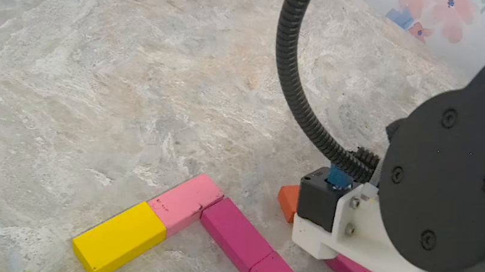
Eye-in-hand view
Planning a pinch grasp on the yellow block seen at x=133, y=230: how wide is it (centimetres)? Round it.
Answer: 3 centimetres
